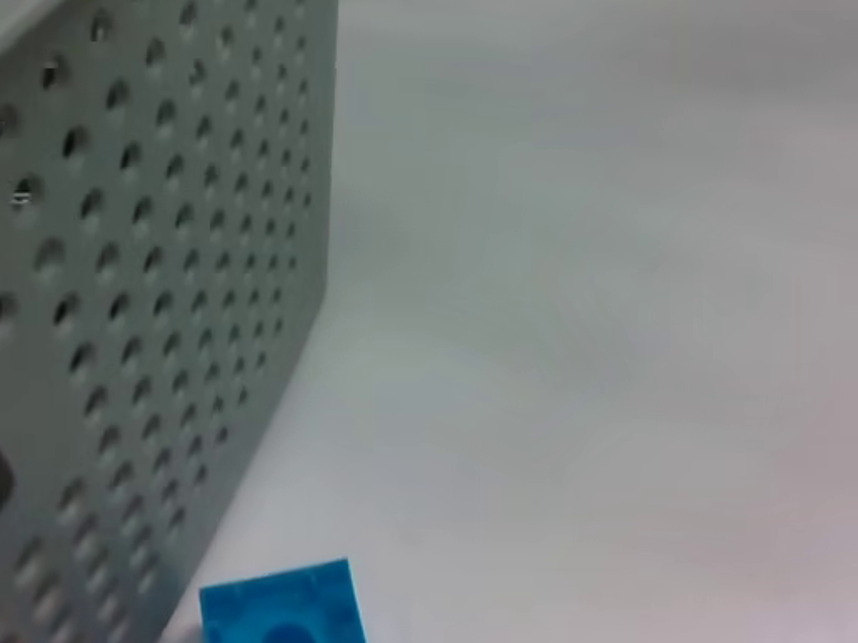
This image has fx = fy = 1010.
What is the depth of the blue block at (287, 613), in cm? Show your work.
Actual size ≈ 3.2 cm
Edge pixels: (204, 623), (356, 606)
Apparent size = √((356 - 204)² + (623 - 606)²) = 153 px
Depth = focal length × actual size / apparent size = 1010 × 3.2 / 153 = 21.1 cm
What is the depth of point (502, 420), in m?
0.254
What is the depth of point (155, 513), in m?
0.183
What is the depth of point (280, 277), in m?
0.217
